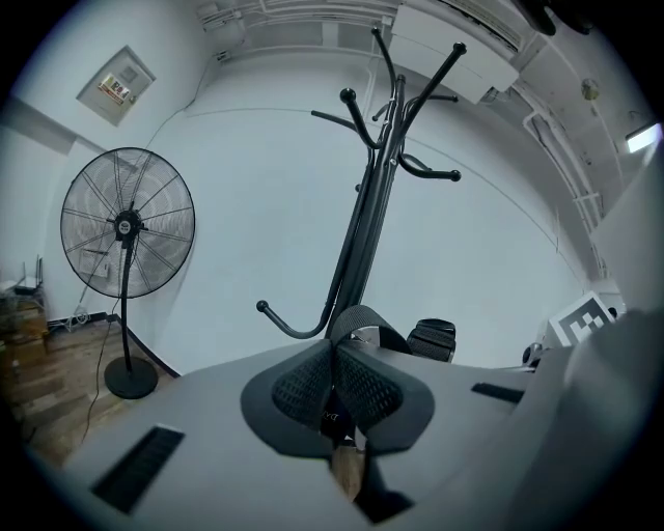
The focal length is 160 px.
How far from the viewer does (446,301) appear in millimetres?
796

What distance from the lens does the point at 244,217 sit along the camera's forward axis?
80.4 cm

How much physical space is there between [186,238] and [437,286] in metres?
1.513

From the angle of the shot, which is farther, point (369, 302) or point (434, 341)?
point (369, 302)

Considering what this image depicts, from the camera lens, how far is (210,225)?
2.609 feet

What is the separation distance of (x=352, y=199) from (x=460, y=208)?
75.3 centimetres

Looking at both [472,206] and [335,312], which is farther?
[472,206]

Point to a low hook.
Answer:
(285, 324)

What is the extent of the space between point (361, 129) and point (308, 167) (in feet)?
2.506

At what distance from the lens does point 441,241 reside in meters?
0.822

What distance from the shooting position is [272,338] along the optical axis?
0.763 meters

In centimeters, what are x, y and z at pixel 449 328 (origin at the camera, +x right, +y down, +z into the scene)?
(12.5, 6.8, 13.6)

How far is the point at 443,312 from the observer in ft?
2.591

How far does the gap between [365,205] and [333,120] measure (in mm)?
256

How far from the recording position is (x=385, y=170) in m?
0.231

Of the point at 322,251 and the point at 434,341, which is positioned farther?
the point at 322,251

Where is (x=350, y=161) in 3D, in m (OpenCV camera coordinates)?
(0.114, -0.621, 0.845)

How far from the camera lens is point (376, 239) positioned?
0.241m
